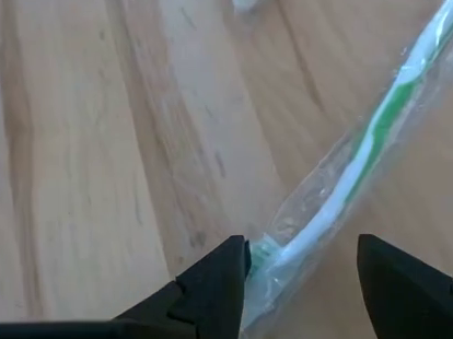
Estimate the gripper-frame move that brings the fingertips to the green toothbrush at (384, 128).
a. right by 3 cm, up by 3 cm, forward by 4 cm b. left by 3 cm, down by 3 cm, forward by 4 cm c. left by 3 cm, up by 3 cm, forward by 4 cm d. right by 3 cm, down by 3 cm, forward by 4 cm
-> a. right by 3 cm, up by 3 cm, forward by 4 cm
